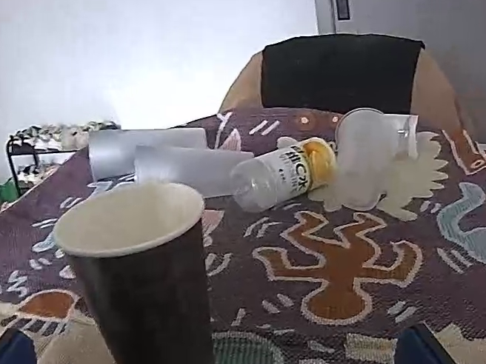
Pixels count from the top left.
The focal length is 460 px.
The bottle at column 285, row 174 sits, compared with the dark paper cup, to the right in the photo.
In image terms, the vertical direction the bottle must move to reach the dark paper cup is down.
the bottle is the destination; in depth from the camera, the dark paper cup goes farther
